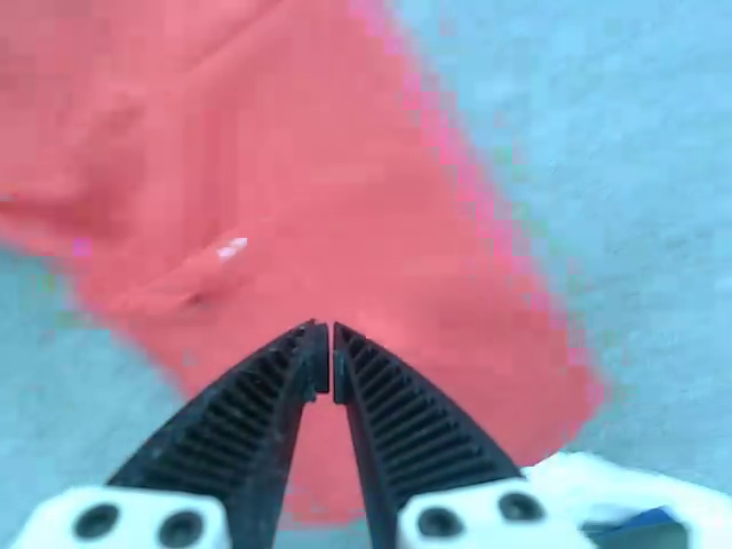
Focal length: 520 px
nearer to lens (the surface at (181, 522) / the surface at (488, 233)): surface at (181, 522)
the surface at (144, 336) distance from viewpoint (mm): 196
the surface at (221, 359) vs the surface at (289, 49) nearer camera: surface at (289, 49)
